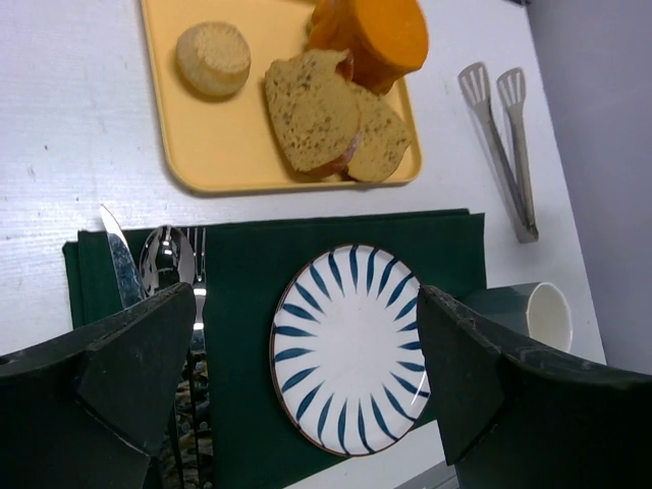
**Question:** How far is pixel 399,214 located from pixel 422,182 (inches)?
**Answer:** 3.5 inches.

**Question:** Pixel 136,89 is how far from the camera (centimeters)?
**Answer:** 33.9 centimeters.

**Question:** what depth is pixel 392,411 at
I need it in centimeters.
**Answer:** 40.8 centimeters.

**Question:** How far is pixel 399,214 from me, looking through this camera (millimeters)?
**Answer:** 444 millimeters.

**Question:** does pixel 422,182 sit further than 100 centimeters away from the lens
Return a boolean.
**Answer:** False

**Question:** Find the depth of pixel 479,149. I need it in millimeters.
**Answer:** 583 millimeters.

